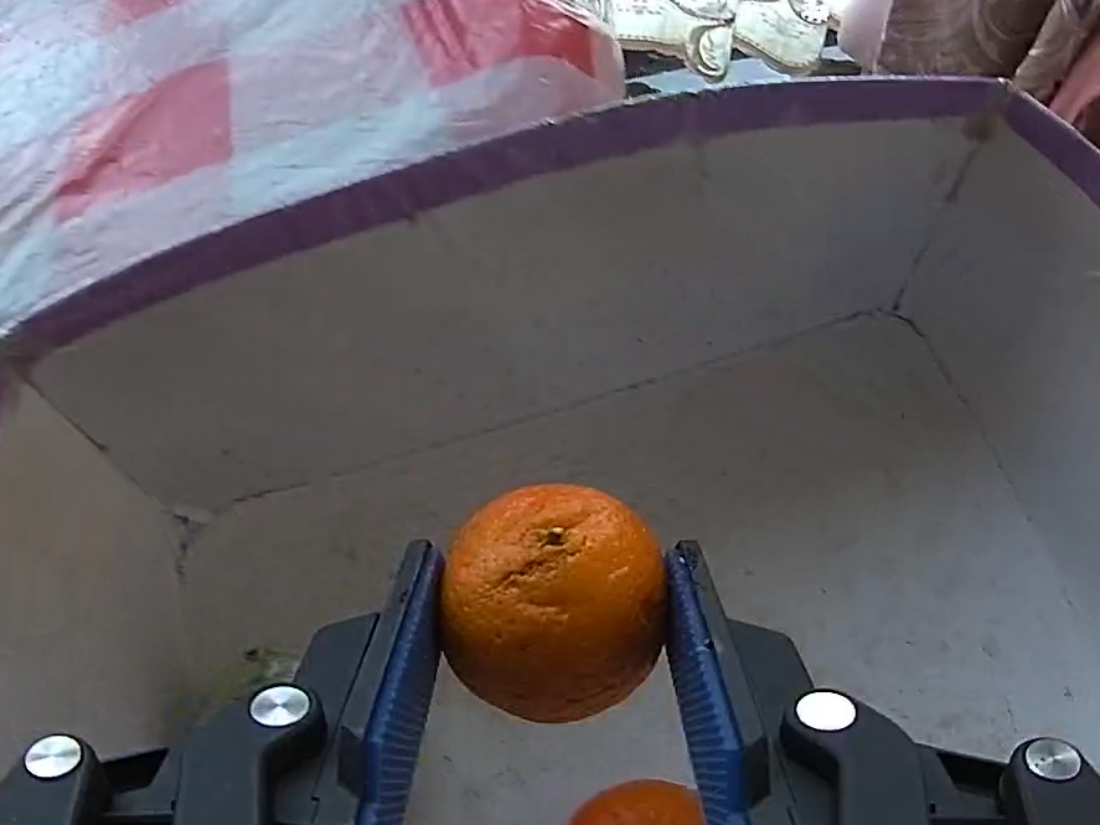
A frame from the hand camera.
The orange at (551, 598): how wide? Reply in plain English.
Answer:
Around 3.3 centimetres, I'd say.
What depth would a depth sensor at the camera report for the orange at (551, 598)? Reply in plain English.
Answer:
That's 10.2 centimetres.
